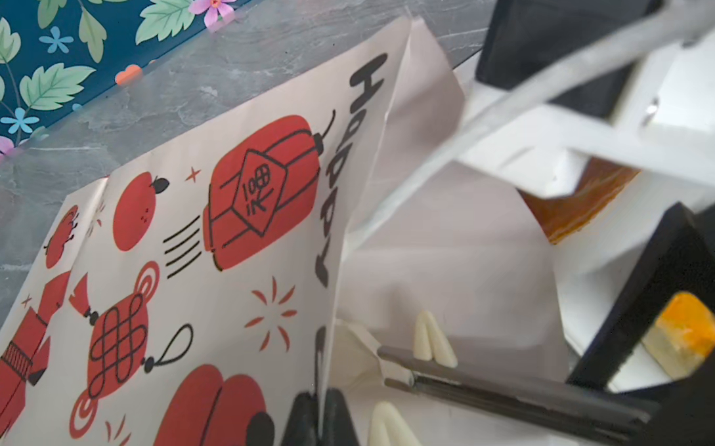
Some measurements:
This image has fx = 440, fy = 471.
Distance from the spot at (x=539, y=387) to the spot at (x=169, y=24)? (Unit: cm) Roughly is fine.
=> 49
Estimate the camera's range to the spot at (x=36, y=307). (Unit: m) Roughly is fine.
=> 0.24
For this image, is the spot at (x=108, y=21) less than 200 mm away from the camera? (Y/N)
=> N
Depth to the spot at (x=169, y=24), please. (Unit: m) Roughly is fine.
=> 0.47
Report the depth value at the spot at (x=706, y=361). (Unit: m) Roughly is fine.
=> 0.10
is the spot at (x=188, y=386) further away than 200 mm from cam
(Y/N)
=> N
